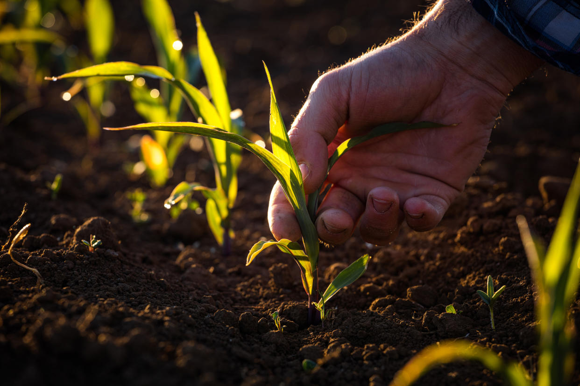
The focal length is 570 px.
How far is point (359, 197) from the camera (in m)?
0.411
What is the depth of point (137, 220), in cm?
48.9
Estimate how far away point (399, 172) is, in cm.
42.3
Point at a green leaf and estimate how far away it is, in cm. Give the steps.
Position in the image: (259, 151)
Opposite edges: (106, 129), (316, 233)
Apparent size = sqrt((316 - 106)^2 + (233 - 129)^2) = 234 px
Real size ≈ 13.1 cm
Distance = focal length * real size / apparent size = 570 * 13.1 / 234 = 31.9 cm
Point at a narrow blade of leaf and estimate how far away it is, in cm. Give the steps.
Position in the image: (117, 71)
Opposite edges: (46, 77), (170, 73)
Apparent size = sqrt((170 - 46)^2 + (77 - 73)^2) = 124 px
Real size ≈ 7.8 cm
Distance = focal length * real size / apparent size = 570 * 7.8 / 124 = 35.9 cm
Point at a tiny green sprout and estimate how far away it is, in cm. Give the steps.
Position in the image: (491, 297)
Opposite edges: (490, 275), (493, 330)
Apparent size = sqrt((493 - 490)^2 + (330 - 275)^2) = 55 px
Real size ≈ 3.1 cm
Distance = focal length * real size / apparent size = 570 * 3.1 / 55 = 32.1 cm
